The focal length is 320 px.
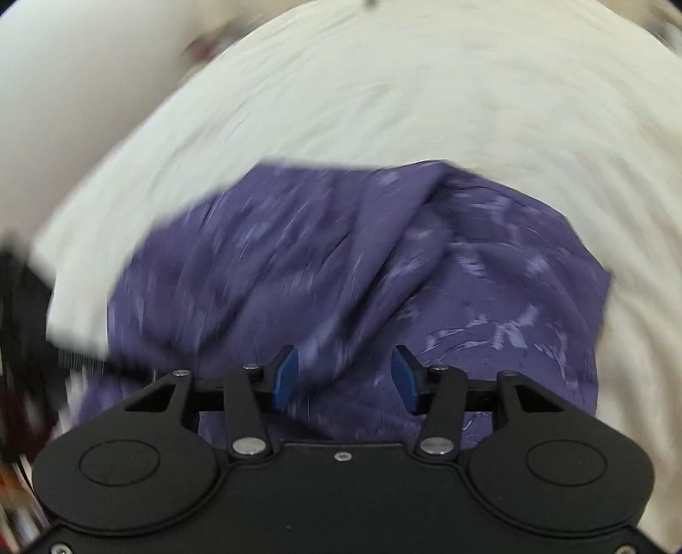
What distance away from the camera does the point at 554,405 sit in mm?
70

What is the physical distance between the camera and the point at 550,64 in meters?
0.373

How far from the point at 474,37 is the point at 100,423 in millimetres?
825

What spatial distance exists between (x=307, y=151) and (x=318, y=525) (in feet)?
1.381

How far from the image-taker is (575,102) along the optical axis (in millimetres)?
303

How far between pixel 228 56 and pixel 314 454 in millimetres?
1385

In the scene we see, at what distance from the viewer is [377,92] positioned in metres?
0.441

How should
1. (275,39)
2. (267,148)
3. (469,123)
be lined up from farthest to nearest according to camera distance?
(275,39) → (267,148) → (469,123)

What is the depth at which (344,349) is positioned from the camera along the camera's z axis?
17.0 centimetres

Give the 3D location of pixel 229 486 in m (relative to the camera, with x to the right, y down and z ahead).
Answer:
(-0.021, 0.036, 0.047)

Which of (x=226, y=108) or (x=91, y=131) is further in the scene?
(x=91, y=131)

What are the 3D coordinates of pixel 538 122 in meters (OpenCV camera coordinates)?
(0.241, -0.208, 0.302)

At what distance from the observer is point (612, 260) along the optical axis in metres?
0.193

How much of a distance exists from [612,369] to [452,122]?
12.91 inches

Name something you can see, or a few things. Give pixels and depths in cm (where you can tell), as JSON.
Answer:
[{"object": "garment", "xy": [362, 264]}, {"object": "bed", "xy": [384, 94], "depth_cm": 43.1}]

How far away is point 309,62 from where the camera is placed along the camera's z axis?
62.8 centimetres

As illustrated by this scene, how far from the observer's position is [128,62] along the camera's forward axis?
1.052 meters
